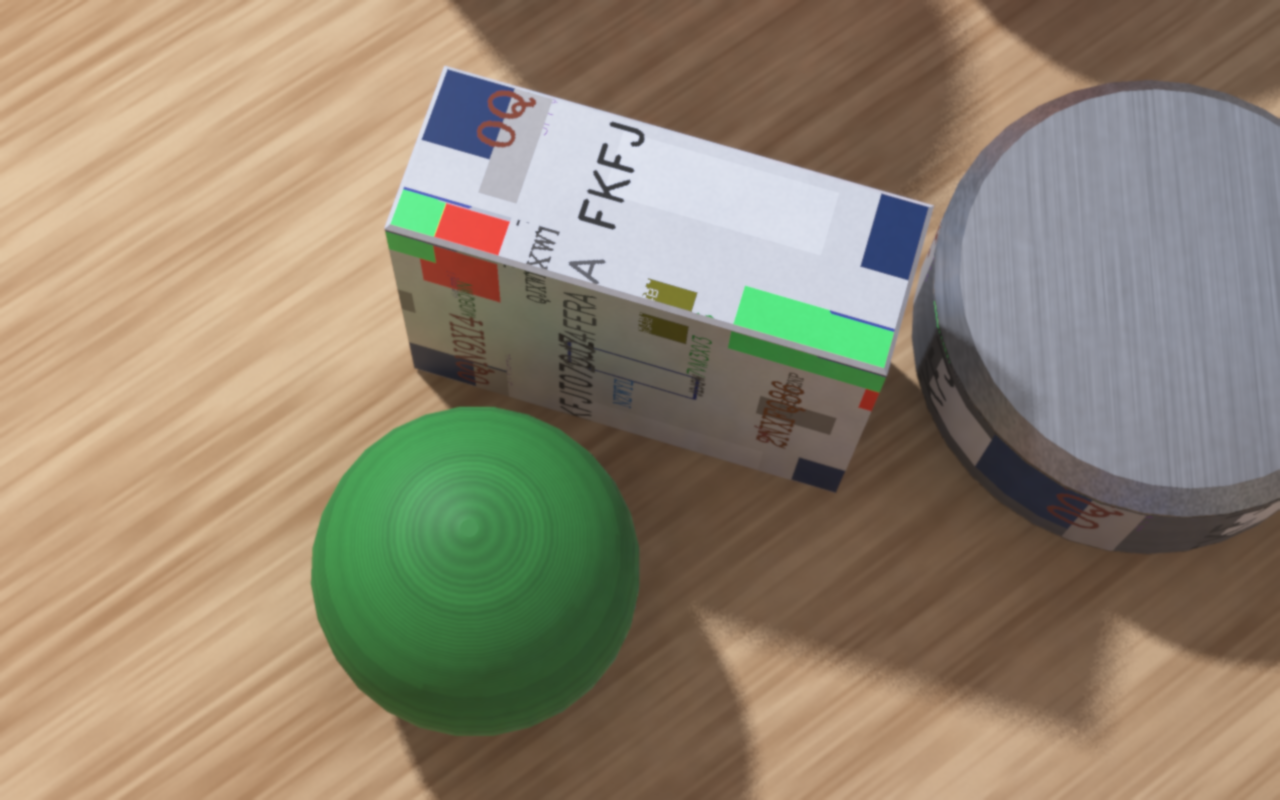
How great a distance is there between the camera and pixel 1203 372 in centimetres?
37.5

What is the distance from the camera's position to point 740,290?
33.9 centimetres

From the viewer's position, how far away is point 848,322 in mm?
338

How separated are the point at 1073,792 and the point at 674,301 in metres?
0.12

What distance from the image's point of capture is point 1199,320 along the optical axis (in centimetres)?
37.8

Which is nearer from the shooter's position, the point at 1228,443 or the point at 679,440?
the point at 1228,443

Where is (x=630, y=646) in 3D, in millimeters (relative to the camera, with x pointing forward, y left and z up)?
(391, 2, -46)

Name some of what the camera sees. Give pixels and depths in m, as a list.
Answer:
- box [650,278]: 0.339 m

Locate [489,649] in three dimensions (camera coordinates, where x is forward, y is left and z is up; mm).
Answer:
(340, 24, -40)

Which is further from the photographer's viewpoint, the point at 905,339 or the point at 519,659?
the point at 905,339

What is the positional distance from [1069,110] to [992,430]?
0.06 meters

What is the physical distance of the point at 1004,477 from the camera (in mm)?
386

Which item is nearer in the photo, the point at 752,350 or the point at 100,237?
the point at 752,350

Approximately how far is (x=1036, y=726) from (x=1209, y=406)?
6.7cm

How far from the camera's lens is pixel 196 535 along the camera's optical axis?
0.40 m

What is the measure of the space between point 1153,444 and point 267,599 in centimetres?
16.3

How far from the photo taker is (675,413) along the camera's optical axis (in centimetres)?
38.5

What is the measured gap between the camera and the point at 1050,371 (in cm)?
37.4
